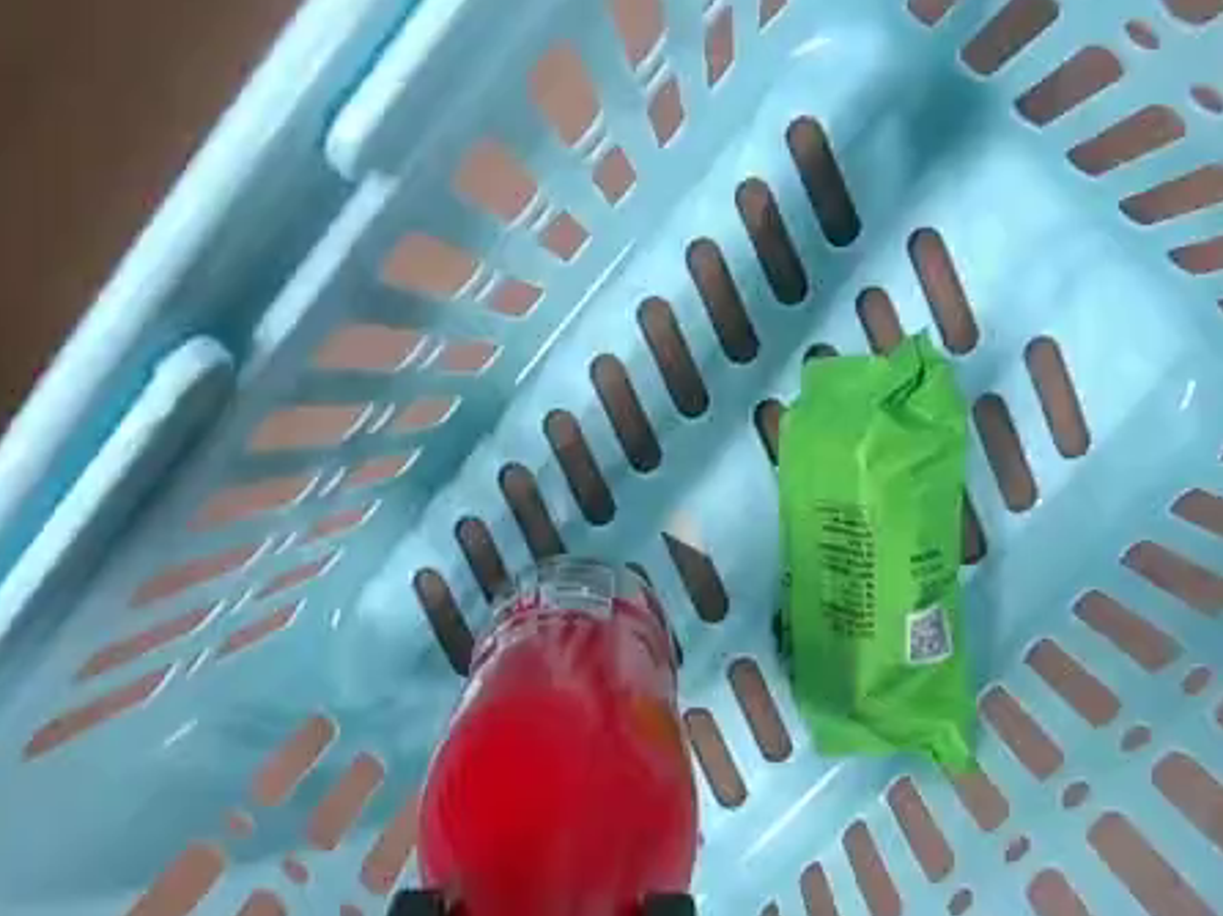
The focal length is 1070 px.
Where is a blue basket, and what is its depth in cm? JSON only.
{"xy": [478, 303], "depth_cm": 24.0}
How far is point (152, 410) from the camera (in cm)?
15.2
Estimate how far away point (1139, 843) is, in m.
0.23
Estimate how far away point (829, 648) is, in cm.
29.5
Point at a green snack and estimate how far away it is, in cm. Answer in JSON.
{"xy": [873, 429], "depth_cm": 27.0}
